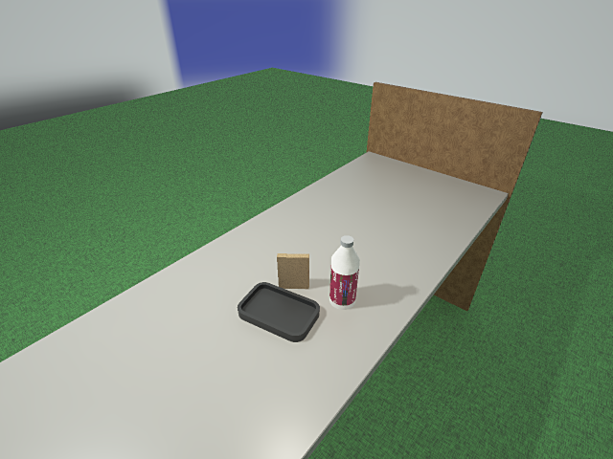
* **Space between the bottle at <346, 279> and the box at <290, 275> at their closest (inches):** 2.4 inches
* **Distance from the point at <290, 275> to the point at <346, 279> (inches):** 6.6 inches
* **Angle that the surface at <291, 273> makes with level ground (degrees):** 90 degrees
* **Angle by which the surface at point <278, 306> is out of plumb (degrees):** 90 degrees
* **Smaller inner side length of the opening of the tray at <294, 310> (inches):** 4.1 inches
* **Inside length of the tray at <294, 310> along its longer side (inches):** 6.8 inches
